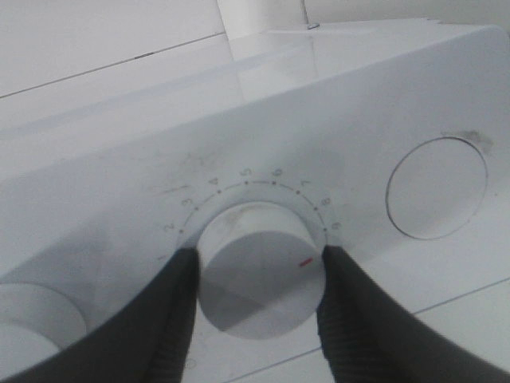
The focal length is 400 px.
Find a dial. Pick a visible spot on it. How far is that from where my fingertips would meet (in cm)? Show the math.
Where the fingertips would meet: at (255, 278), depth ~ 12.0 cm
Dial: at (256, 281), depth ~ 10.4 cm
Ahead = object depth - fingertip depth = 10.4 - 12.0 = -1.6 cm
Right of the fingertips ~ 0.0 cm
Down from the fingertips ~ -0.4 cm
Straight-line distance = sqrt(ahead**2 + right**2 + down**2) = sqrt((-1.6)**2 + 0.0**2 + (-0.4)**2) = 1.6 cm
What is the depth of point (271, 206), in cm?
11.4
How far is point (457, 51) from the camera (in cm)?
12.6
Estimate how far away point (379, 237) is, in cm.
14.2
